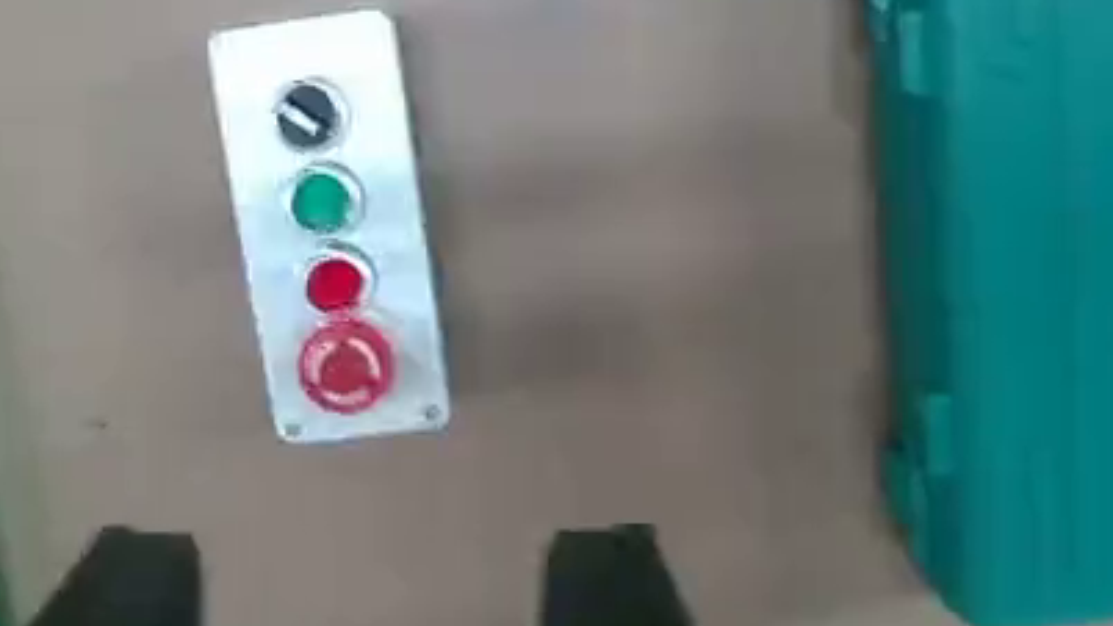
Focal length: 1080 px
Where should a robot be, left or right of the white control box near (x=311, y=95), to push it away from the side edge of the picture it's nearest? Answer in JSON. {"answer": "left"}
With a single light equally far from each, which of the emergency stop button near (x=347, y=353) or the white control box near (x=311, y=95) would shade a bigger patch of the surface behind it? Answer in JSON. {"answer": "the white control box"}
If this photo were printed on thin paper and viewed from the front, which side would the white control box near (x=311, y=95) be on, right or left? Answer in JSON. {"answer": "left"}
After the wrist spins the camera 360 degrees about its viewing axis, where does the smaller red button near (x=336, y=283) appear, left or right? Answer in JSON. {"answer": "left"}
